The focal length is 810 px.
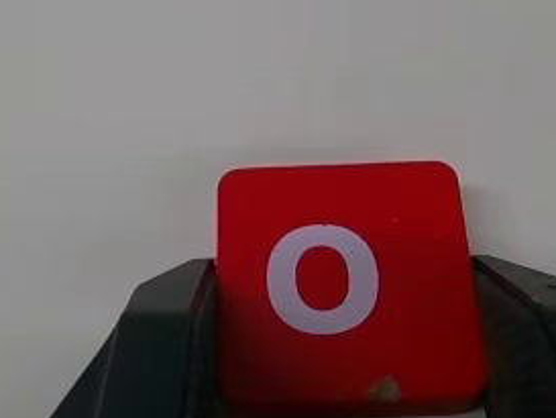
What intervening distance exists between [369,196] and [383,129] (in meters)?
0.033

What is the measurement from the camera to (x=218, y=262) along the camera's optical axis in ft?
0.315

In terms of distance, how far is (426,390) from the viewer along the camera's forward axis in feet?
0.294

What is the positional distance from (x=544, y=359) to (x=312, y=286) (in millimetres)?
30

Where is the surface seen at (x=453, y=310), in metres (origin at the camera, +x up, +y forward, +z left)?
(-0.012, 0.093, -0.020)

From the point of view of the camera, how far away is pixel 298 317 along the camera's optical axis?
9.3 centimetres

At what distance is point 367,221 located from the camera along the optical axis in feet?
0.323

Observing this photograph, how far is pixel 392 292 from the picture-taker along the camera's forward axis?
94mm

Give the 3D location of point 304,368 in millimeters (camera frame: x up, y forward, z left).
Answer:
(-18, 91, -3)

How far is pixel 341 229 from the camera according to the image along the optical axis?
0.098m

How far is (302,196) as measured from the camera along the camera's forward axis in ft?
0.327

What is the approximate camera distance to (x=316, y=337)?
0.302 feet

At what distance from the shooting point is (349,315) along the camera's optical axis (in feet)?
0.306

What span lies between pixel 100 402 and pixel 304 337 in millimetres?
30

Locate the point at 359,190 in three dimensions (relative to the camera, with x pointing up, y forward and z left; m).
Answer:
(0.002, 0.100, -0.010)
